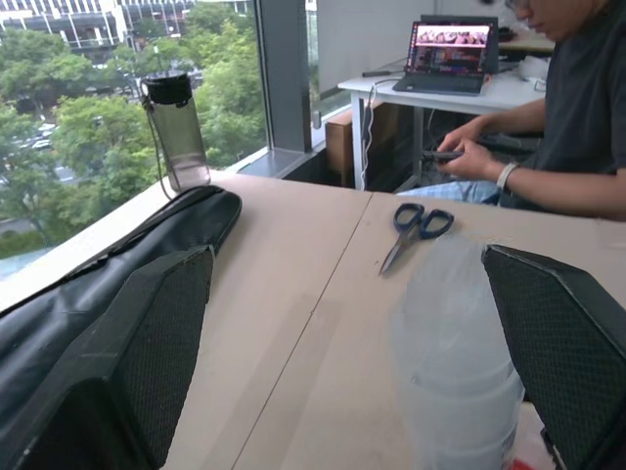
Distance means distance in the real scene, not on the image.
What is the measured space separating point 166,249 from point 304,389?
0.211 m

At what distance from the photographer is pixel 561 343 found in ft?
0.234

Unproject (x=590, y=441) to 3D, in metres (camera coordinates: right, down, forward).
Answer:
(0.045, 0.033, 0.065)

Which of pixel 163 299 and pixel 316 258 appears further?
pixel 316 258

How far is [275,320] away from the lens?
375 millimetres

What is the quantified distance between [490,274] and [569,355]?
0.035 meters

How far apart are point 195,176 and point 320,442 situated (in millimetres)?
411

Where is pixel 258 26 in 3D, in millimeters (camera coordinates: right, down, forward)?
(-150, -568, 1026)

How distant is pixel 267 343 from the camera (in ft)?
1.160

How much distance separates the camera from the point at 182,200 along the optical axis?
0.497 m

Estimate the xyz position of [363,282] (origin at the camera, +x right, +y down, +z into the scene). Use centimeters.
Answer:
(5.1, 4.4, 41.4)

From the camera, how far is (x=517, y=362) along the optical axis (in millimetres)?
92

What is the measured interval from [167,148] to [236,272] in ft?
0.877

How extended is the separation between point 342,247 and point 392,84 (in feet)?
2.290

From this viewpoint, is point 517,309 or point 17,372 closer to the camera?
point 517,309

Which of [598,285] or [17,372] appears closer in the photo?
[598,285]

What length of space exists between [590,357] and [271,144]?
47.53 inches

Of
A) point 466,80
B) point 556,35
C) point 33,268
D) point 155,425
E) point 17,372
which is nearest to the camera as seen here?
point 155,425

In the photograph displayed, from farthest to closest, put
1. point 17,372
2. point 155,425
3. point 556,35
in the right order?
point 556,35, point 17,372, point 155,425

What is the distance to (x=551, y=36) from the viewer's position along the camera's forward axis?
0.731 meters

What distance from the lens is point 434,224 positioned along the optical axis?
1.627 feet

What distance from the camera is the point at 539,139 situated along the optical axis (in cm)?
84.5

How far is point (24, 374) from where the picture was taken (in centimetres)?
29.8
